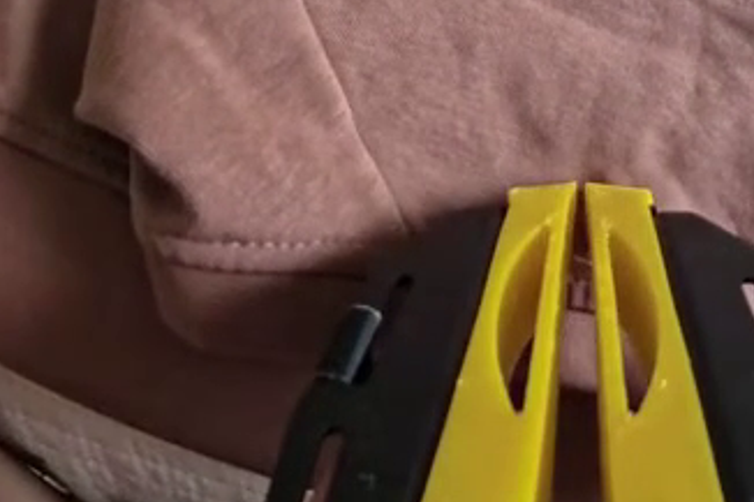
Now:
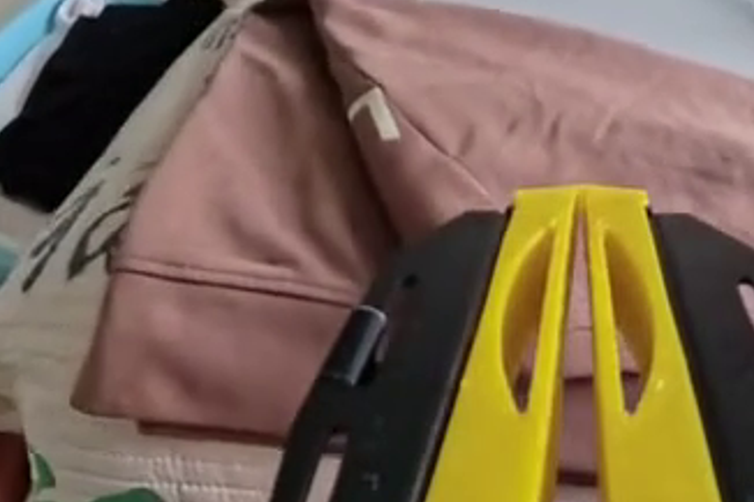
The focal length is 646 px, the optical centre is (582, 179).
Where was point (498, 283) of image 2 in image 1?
moved
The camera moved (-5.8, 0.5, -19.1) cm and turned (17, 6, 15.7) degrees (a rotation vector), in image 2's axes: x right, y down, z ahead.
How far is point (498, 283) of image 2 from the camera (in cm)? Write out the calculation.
In image 1: it moved, so can't triangulate
Depth ~ 9.9 cm
